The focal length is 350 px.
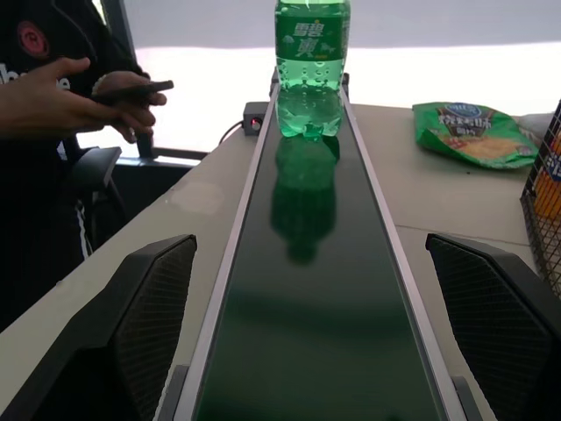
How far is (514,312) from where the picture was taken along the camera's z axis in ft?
0.21

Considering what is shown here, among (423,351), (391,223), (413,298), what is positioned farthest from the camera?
(391,223)

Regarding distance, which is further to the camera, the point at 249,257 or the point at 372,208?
the point at 372,208

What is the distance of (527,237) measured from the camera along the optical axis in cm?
31.0

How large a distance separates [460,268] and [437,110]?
506 mm

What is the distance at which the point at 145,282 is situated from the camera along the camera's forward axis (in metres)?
0.07

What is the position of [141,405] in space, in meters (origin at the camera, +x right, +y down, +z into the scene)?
(-0.026, 0.036, 0.064)

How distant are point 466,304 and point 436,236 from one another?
0.072ft

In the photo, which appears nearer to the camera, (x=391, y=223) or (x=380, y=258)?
(x=380, y=258)

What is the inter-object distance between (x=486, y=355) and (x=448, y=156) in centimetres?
42.8

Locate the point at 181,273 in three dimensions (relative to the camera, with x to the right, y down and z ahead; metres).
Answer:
(-0.026, 0.016, 0.090)

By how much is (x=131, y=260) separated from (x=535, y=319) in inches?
3.12

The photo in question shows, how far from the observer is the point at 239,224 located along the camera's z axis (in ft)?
0.69

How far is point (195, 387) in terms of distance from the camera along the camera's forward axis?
0.408 feet

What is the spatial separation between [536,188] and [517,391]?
345mm

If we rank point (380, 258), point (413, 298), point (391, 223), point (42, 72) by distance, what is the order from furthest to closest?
point (42, 72) → point (391, 223) → point (380, 258) → point (413, 298)

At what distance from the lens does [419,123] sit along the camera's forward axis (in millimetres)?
497

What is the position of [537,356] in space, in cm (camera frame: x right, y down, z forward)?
(4.4, 2.5, 5.9)

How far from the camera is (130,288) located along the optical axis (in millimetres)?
67

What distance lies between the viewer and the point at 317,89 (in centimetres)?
29.3

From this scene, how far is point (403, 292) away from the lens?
6.32 inches

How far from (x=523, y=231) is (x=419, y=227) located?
0.317 ft

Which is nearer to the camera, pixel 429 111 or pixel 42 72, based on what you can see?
pixel 42 72
